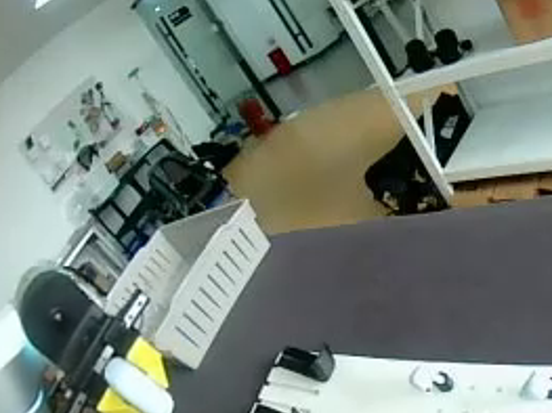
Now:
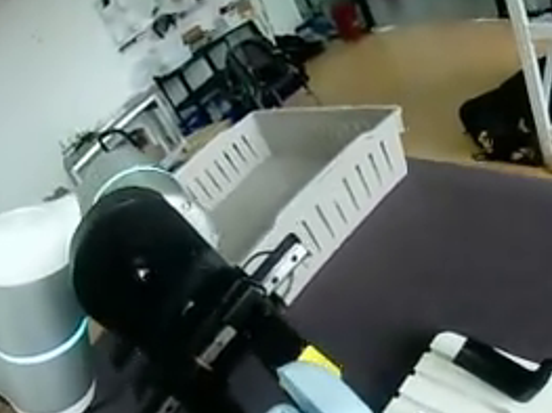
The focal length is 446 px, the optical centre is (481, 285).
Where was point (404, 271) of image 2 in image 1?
[265, 319]
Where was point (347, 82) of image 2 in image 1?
[266, 176]
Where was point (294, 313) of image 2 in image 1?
[202, 370]
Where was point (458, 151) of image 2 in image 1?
[362, 216]
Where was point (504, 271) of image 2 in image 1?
[324, 299]
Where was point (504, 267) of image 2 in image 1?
[324, 296]
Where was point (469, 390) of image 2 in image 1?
[297, 385]
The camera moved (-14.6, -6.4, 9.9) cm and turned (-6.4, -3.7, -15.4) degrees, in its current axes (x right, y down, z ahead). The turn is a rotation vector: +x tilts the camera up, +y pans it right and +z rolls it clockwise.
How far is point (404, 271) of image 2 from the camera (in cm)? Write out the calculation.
Match in image 1: (265, 319)
Lens distortion: too large to triangulate
Depth ≈ 38.5 cm
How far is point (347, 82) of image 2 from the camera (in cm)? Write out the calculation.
Match in image 1: (266, 176)
Lens distortion: too large to triangulate
Depth ≈ 293.2 cm
